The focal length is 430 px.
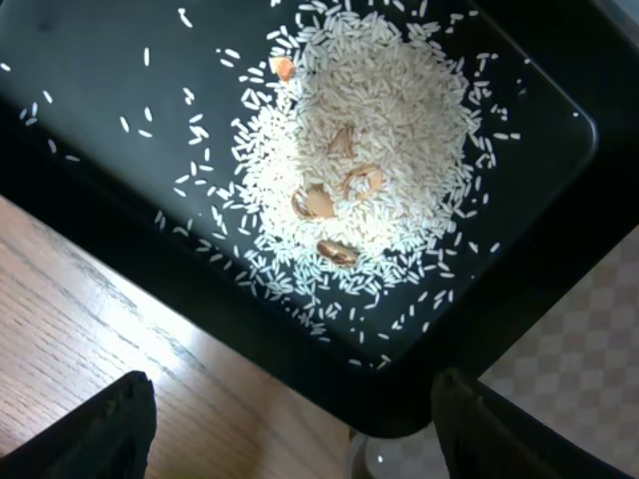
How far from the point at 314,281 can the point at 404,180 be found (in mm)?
66

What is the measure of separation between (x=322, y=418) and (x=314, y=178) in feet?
0.46

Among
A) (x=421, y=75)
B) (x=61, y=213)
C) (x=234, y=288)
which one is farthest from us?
(x=234, y=288)

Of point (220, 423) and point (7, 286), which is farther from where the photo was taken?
point (220, 423)

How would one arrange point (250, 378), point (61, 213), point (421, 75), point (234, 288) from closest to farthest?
point (61, 213) → point (421, 75) → point (234, 288) → point (250, 378)

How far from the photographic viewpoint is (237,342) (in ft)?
0.61

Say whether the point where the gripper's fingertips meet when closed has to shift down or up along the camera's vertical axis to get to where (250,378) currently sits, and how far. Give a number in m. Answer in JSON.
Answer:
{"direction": "down", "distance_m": 0.044}

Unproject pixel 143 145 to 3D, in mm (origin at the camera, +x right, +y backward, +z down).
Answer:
(-81, -194, -43)

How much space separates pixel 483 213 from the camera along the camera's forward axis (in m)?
0.22

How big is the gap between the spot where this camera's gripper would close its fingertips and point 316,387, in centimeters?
11.3

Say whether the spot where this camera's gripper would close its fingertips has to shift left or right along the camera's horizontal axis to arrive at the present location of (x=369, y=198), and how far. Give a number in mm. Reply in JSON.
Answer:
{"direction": "right", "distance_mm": 30}

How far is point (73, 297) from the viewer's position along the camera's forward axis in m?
0.22

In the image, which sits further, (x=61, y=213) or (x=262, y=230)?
(x=262, y=230)

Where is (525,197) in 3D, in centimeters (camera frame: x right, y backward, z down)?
(9.9, -21.5, -2.0)

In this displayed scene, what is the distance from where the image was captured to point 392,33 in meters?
0.19

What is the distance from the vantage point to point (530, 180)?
0.698 ft

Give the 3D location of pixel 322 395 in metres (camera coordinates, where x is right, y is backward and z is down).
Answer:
(0.001, -0.201, 0.073)

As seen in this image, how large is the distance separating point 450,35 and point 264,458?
24.7 centimetres

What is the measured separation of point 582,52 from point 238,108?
142 millimetres

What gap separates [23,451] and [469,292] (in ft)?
0.68

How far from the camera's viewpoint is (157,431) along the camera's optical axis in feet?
0.81

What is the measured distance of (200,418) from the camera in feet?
0.80

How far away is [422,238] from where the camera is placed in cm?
21.7

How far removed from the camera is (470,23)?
0.19m

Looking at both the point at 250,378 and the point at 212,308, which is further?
the point at 250,378

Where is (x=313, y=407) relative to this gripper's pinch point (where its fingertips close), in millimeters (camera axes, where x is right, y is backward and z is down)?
(4, -153, 63)

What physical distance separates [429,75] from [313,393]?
0.496 ft
